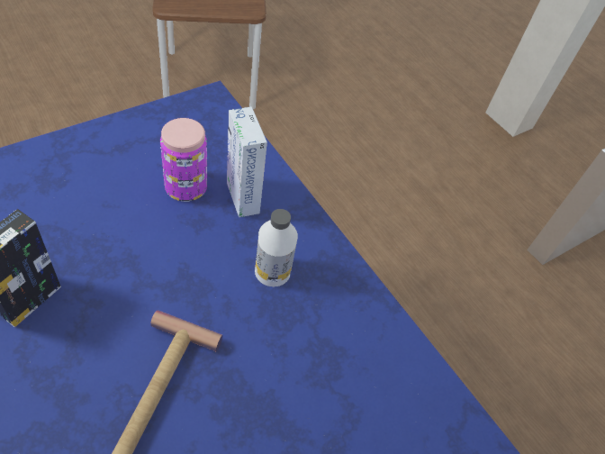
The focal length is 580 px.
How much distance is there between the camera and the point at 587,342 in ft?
6.730

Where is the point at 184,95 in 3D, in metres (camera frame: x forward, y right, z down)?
(1.234, -0.256, -0.285)

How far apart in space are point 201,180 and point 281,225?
23.8 centimetres

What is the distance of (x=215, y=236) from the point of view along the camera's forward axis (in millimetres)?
1015

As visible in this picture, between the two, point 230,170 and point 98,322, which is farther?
point 230,170

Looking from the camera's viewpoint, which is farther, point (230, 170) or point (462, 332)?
point (462, 332)

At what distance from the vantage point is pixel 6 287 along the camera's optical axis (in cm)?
79.8

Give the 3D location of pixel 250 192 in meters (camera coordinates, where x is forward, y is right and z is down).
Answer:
(1.001, -0.091, -0.061)

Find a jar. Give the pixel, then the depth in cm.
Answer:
[184, 158], 96.1 cm

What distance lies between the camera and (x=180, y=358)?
33.52 inches

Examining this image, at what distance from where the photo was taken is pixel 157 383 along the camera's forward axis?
32.03 inches

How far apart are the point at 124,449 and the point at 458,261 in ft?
5.474

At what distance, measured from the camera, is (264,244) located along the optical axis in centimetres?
88.7

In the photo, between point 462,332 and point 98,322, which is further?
point 462,332

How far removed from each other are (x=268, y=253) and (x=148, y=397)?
0.903ft

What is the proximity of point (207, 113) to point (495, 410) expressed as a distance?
1317 millimetres

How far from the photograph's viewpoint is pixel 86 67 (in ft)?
8.608

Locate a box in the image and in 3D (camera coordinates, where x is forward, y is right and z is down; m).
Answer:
(246, 160), at (0.934, -0.092, -0.108)

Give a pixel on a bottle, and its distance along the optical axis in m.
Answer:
(275, 249), 0.884 m

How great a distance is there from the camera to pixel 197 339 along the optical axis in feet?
2.847
